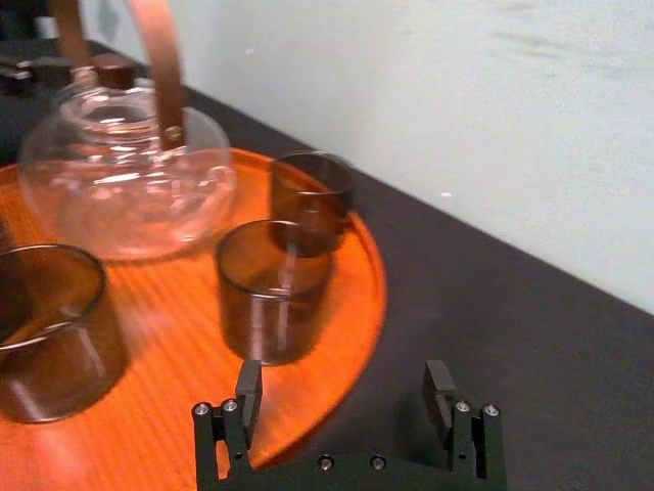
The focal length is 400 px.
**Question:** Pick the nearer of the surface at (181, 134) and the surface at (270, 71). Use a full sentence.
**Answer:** Looking at the surface at (181, 134) and the surface at (270, 71), the camera sits closer to the surface at (181, 134).

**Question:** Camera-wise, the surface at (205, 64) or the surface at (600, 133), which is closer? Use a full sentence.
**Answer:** Looking at the surface at (205, 64) and the surface at (600, 133), the camera sits closer to the surface at (600, 133).

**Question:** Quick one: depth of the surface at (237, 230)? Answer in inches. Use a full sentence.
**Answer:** The surface at (237, 230) has a depth from the camera of 9 inches.

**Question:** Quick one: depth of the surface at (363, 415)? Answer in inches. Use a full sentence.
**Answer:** From the viewpoint of this photo, the surface at (363, 415) is 9 inches away.

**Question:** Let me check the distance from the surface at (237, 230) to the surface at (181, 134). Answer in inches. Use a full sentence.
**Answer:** A straight line from the surface at (237, 230) to the surface at (181, 134) would be 3 inches long.

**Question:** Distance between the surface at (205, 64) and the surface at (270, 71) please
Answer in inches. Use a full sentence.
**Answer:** The surface at (270, 71) lies at a distance from the surface at (205, 64) of about 5 inches.

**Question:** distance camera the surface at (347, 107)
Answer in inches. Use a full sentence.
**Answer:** Measured from the camera, the surface at (347, 107) is 18 inches away.

